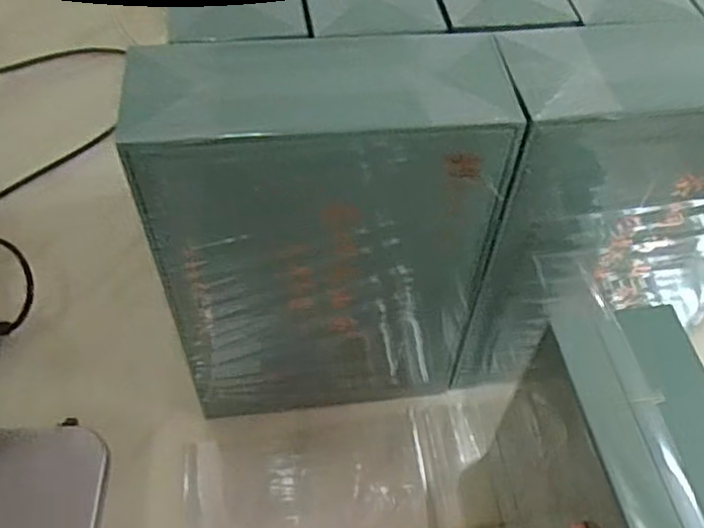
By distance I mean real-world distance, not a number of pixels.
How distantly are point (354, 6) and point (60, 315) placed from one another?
0.430 m

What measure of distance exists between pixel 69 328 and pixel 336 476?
0.980 feet

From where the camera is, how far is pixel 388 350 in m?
0.703

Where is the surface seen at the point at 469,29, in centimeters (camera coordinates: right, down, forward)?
(8.0, -15.9, 47.5)

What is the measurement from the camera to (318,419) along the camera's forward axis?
0.689 m

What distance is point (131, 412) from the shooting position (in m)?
0.650

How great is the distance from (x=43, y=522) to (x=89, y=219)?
355 mm

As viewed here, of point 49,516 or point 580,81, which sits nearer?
point 580,81

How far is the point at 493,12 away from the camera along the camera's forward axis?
491mm

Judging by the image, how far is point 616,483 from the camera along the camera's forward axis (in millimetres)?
409

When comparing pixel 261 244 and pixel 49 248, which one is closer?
pixel 261 244

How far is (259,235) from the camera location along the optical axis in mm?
480

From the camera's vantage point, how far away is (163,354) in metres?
0.699

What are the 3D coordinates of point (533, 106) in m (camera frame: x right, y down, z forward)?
(0.111, -0.096, 0.426)

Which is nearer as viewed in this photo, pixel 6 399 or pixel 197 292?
pixel 197 292

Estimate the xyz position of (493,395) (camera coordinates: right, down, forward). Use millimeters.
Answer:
(138, 128, 679)

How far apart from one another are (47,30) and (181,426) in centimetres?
64.0

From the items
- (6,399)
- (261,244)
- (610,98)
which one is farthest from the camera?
(6,399)

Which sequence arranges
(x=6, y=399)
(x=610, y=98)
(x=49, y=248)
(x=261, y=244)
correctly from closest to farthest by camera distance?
1. (x=610, y=98)
2. (x=261, y=244)
3. (x=6, y=399)
4. (x=49, y=248)

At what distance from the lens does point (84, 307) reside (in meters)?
0.723

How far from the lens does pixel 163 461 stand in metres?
0.631

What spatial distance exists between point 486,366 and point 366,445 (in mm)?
137

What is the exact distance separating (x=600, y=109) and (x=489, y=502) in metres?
0.370
